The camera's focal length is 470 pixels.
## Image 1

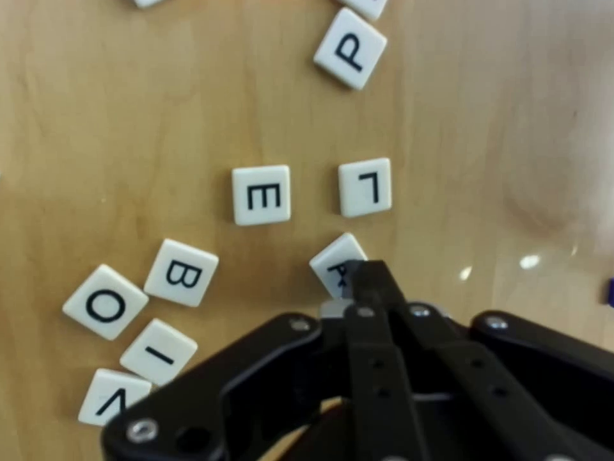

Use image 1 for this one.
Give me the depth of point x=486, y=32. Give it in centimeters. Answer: 17.2
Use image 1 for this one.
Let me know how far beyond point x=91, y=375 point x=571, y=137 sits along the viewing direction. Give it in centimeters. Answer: 5.2
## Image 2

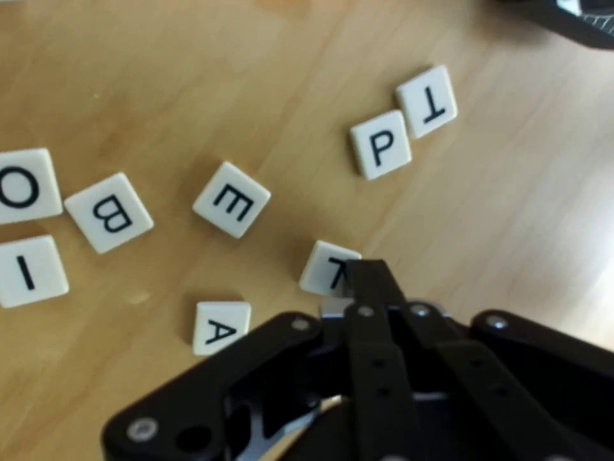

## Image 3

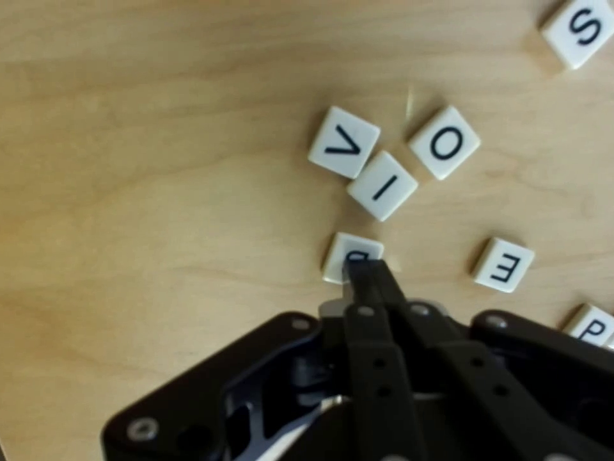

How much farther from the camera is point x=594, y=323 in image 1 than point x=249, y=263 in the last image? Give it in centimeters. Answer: 7.5
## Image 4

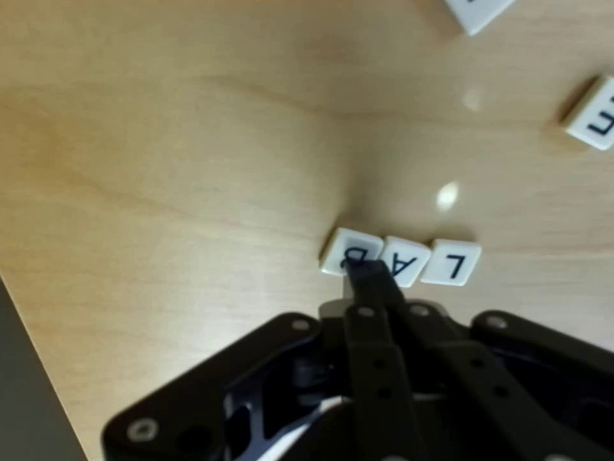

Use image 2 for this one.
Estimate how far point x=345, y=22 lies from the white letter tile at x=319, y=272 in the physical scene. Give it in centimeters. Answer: 8.3
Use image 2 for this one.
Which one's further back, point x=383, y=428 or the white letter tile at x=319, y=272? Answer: white letter tile at x=319, y=272
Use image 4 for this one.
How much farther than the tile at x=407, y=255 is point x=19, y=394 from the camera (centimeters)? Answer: 60.2
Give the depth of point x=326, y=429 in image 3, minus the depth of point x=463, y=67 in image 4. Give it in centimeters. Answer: -5.0
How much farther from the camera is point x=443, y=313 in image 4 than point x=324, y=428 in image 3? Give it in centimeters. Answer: 4.1
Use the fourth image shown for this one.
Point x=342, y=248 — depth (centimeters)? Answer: 17.0
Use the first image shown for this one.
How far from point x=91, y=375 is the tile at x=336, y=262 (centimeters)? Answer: 9.1
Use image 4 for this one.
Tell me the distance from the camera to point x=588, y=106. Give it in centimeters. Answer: 14.6
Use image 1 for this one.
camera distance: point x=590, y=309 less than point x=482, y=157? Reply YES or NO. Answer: NO
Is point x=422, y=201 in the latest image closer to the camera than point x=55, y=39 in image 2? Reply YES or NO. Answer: NO
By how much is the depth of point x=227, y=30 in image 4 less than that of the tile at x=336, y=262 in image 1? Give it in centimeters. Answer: 4.8
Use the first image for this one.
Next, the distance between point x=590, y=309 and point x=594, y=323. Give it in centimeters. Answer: 1.0
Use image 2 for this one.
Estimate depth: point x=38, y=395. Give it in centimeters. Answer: 14.7
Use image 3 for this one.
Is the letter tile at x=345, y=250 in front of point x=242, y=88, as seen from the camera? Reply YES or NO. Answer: NO
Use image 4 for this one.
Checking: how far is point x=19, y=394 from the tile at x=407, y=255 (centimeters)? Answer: 84.4
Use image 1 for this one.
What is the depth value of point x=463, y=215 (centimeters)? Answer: 19.1
